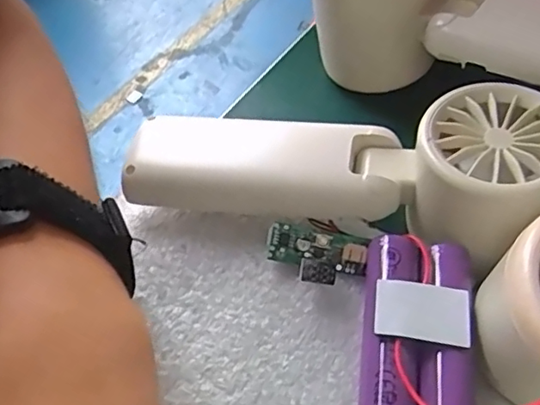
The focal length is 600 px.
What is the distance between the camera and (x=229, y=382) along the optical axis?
0.198 meters

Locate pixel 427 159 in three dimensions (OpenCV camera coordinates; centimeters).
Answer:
(5.4, -1.5, 20.1)

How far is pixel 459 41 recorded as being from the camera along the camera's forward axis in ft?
0.785

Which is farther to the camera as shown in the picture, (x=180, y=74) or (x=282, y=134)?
(x=180, y=74)

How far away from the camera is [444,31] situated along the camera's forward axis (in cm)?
24.3

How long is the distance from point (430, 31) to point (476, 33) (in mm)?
19

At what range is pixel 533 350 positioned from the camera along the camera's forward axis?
0.512 ft

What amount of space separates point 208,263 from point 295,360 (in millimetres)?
51

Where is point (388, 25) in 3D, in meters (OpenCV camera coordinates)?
(0.051, -0.076, 0.257)

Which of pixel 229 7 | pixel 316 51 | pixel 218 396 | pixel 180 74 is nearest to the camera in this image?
pixel 218 396

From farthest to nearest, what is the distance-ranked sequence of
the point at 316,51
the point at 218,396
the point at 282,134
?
the point at 316,51, the point at 282,134, the point at 218,396

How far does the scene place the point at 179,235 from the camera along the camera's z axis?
234 millimetres

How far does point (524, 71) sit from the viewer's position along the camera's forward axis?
8.96 inches

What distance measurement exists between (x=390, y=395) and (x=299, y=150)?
0.100 metres

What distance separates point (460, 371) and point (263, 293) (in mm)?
74

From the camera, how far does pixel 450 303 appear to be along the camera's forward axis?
19.0 cm

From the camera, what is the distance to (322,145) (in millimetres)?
230

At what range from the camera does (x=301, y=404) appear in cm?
19.2

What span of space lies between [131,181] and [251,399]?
3.74 inches

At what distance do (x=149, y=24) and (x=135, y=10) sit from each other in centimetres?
6.4

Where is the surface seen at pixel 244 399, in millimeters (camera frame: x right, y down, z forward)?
(-8, 65, 194)

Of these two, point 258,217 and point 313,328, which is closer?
point 313,328

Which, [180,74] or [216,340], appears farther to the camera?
[180,74]
